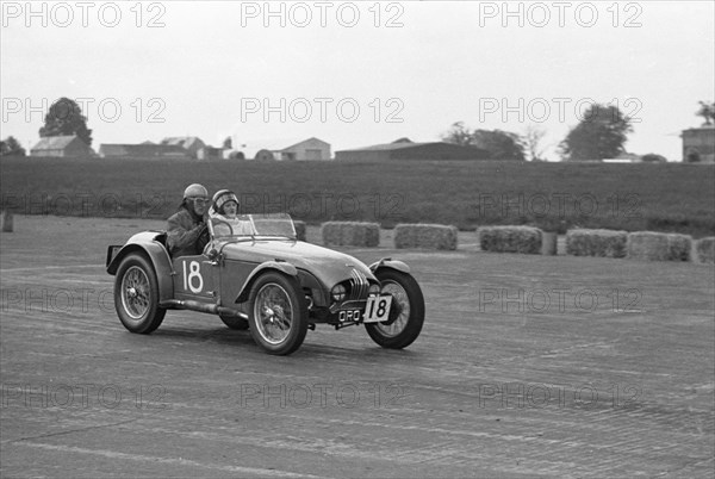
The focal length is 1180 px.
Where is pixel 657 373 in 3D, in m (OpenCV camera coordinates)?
(2.68, 1.20, 10.58)

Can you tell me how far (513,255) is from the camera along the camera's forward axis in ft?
92.5

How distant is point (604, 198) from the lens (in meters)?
47.1

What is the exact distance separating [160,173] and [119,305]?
44.6m

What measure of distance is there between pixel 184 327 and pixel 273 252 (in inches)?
83.3

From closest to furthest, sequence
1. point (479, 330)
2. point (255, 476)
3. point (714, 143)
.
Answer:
point (255, 476), point (479, 330), point (714, 143)

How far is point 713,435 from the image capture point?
26.4ft

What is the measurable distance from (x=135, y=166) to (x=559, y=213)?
80.1 feet

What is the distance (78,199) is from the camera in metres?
47.5

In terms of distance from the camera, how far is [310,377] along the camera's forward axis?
32.4 feet

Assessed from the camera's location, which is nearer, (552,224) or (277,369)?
(277,369)

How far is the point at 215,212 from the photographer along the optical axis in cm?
1238

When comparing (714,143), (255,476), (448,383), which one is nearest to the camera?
(255,476)

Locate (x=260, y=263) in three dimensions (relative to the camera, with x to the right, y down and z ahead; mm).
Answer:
(-931, 234, 11336)

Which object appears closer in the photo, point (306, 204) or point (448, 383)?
point (448, 383)

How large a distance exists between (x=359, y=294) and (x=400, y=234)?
65.1 feet

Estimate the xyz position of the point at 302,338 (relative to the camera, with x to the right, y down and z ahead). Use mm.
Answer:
(-505, 906, 10773)

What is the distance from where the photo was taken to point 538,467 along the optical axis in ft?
22.6

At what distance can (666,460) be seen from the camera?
7180 millimetres

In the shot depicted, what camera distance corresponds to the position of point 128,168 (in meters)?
58.5

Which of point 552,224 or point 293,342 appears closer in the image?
point 293,342

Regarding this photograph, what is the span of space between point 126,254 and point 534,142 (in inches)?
2121

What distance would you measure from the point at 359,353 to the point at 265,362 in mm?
1139
